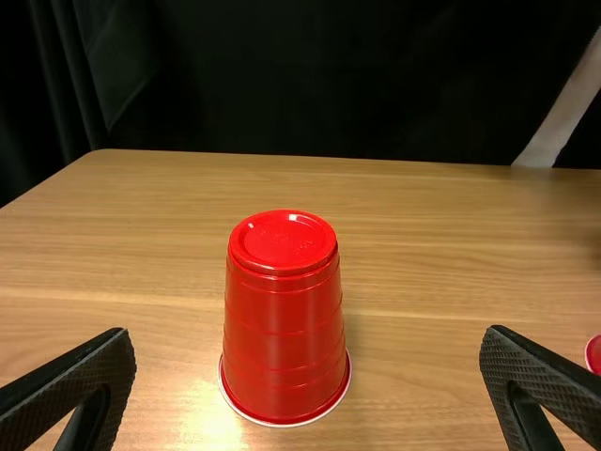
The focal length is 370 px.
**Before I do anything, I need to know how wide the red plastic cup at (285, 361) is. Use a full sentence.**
The real width of the red plastic cup at (285, 361) is roughly 0.068 m.

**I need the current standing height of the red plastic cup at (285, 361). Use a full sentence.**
The red plastic cup at (285, 361) rises 0.116 m from the table.

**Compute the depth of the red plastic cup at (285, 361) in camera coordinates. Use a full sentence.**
The red plastic cup at (285, 361) has a depth from the camera of 0.204 m.

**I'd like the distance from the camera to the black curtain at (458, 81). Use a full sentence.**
Seen from the camera, the black curtain at (458, 81) lies at a depth of 0.581 m.

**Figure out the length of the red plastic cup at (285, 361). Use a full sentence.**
The span of the red plastic cup at (285, 361) along its longest direction is 0.134 m.

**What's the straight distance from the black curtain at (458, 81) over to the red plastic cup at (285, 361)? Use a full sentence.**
As the crow flies, the black curtain at (458, 81) to the red plastic cup at (285, 361) is 0.548 m.

